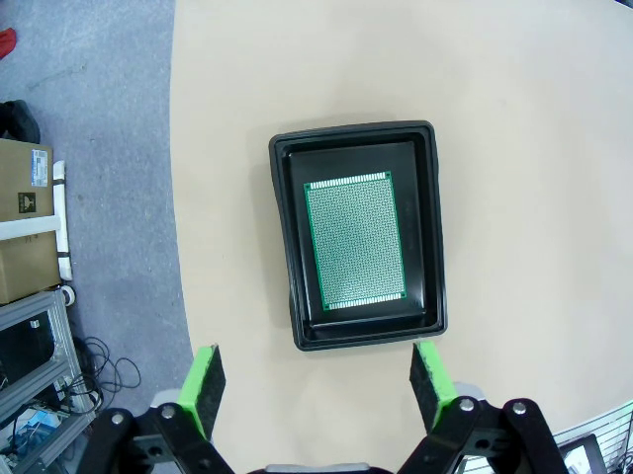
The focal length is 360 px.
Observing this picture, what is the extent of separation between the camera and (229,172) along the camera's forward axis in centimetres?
31.9

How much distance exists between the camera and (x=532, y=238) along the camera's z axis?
1.061 ft

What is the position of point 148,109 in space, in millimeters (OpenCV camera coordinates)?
(-611, -484, 1135)

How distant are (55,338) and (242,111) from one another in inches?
52.55

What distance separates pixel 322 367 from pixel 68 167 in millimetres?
1358

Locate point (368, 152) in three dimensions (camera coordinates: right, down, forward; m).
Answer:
(0.046, -0.080, 0.310)

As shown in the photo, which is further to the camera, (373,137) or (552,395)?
(552,395)

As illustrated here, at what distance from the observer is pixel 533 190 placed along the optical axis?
0.317 m

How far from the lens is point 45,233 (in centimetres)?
110.2

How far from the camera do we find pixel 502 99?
305 mm

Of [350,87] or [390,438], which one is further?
[390,438]

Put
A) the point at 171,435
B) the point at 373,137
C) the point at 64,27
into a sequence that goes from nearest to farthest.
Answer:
the point at 171,435
the point at 373,137
the point at 64,27

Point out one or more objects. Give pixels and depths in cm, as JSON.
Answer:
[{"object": "board", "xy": [355, 242], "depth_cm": 32.4}]

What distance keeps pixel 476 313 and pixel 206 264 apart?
0.897 ft

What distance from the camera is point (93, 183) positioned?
1170 mm

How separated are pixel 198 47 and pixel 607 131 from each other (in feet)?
1.526

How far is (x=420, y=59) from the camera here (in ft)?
0.992

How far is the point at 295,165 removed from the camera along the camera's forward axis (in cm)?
31.2
